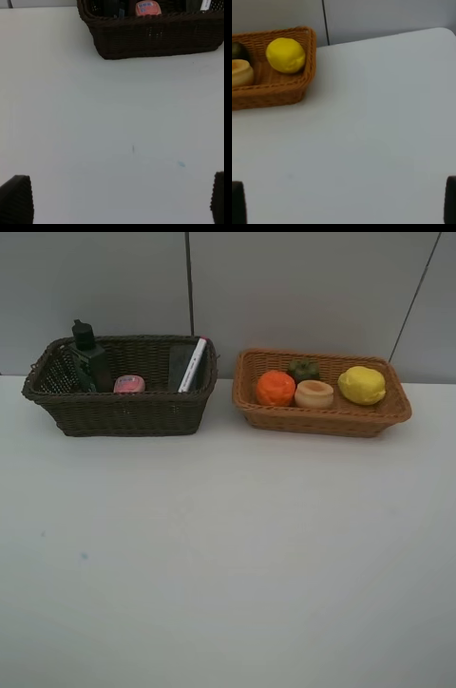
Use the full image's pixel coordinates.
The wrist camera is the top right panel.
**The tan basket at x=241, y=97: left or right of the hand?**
left

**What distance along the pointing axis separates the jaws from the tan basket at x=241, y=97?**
0.395 m

